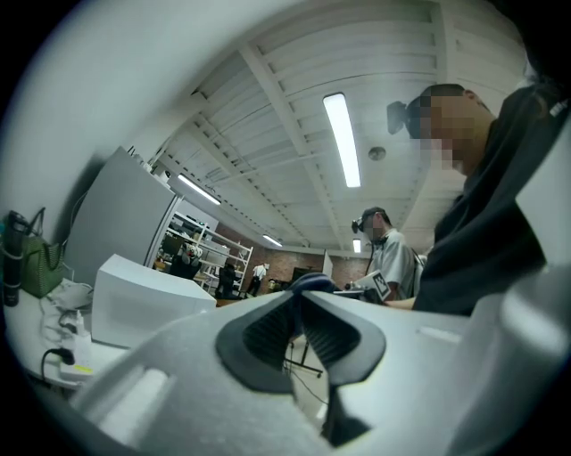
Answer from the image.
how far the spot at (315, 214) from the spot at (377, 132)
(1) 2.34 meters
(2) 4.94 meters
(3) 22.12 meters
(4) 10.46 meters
(1) 2.34 meters
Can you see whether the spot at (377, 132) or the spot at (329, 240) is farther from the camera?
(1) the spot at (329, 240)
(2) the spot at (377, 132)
(1) the spot at (329, 240)
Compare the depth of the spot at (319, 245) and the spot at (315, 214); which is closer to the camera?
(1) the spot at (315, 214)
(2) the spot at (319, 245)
(1) the spot at (315, 214)
